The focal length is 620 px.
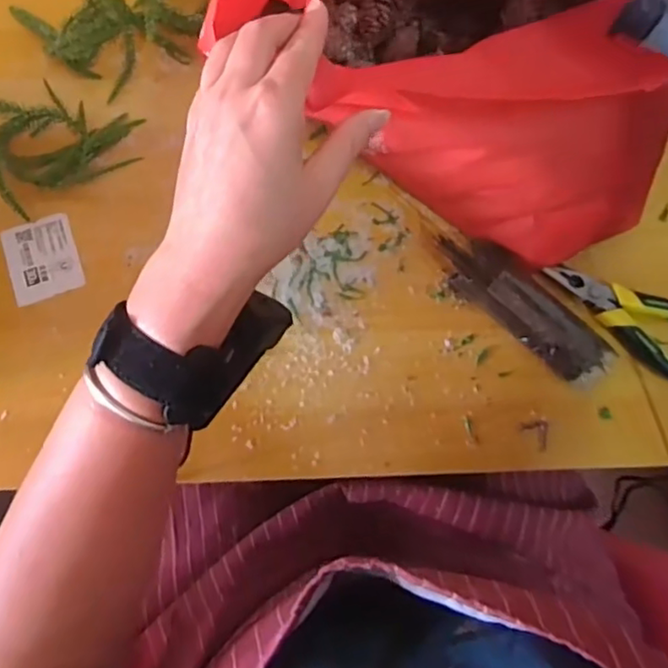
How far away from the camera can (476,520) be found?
1.601 feet

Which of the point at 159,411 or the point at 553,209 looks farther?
the point at 553,209

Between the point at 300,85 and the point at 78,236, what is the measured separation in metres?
0.246

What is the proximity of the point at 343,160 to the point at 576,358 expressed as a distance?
0.824ft

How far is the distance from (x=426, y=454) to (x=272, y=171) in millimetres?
260

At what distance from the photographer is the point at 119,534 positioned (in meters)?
0.277

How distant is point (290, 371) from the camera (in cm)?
44.0

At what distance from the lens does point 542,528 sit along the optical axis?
49.1cm

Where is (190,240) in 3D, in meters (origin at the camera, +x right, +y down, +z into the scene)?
(-0.061, -0.041, 0.252)

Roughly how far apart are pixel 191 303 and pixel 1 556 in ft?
0.454

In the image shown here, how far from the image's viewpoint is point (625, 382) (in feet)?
1.568

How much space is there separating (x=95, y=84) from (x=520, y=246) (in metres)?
0.345

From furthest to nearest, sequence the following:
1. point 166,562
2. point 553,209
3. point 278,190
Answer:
point 166,562, point 553,209, point 278,190

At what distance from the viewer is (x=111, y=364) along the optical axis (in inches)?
10.25

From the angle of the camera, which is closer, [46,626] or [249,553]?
[46,626]

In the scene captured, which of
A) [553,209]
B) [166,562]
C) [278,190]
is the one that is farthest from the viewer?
[166,562]

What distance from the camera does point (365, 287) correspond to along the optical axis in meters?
0.457

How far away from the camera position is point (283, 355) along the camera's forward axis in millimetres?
441

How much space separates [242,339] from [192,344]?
5.6cm

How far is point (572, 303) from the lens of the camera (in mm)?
472

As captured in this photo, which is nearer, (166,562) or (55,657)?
(55,657)

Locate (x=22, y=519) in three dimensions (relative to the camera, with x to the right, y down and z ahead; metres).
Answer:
(-0.135, 0.077, 0.271)

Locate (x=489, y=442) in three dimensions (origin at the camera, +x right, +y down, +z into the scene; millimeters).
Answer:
(101, 67, 456)
